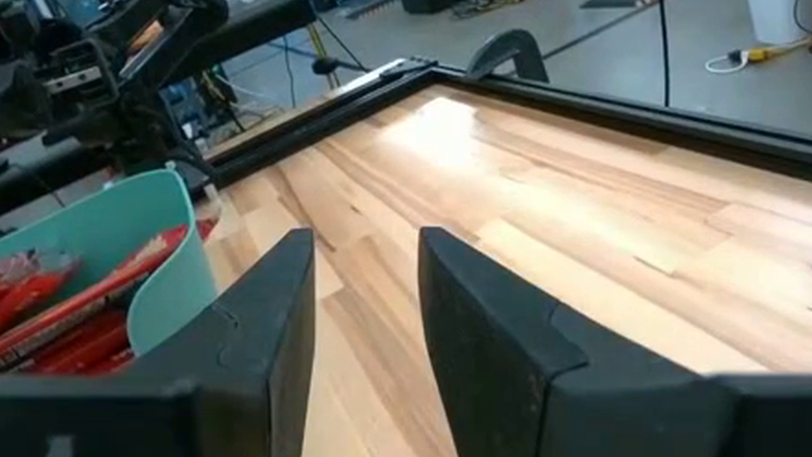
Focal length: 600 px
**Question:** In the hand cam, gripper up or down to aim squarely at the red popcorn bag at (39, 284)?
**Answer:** down

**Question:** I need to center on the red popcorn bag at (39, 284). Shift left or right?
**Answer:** left

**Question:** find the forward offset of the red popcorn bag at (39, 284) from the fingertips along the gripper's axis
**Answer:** 19.9 cm

